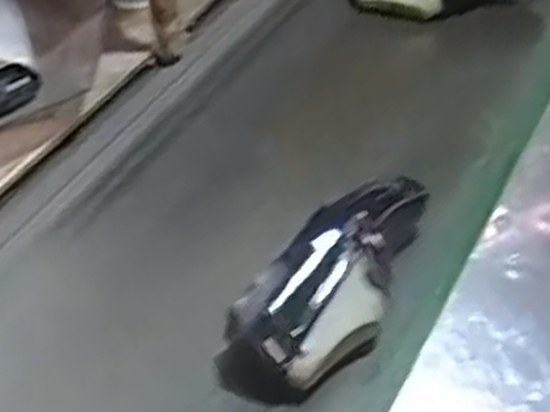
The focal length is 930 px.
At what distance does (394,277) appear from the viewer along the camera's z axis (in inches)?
35.72

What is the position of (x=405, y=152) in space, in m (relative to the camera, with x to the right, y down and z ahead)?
(0.165, -0.068, 1.177)

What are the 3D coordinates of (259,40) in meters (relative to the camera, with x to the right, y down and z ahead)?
(-0.019, -0.215, 1.239)

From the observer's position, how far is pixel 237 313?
83.4cm

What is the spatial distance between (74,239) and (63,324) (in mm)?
94

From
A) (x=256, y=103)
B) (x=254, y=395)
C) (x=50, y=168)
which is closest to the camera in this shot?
(x=254, y=395)

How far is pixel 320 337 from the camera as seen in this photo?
0.833 meters

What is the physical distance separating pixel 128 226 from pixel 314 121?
309 millimetres

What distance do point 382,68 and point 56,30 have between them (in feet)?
1.328

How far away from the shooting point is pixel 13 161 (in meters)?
1.036

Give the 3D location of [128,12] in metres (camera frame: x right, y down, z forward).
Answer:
(-0.178, -0.236, 1.175)

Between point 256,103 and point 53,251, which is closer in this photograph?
point 53,251

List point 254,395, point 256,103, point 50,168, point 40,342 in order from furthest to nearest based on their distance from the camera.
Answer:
point 256,103 → point 50,168 → point 40,342 → point 254,395

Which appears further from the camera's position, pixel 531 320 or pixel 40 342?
pixel 40 342

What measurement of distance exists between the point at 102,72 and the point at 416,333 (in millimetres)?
450

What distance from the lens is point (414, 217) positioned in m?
1.004

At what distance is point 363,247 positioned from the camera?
34.76 inches

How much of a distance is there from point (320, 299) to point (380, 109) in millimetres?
429

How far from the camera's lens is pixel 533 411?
0.793m

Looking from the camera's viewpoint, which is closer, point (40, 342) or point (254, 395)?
point (254, 395)

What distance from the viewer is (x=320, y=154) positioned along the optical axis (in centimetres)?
120.4

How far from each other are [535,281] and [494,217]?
8.7 centimetres

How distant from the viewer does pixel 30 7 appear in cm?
113.2
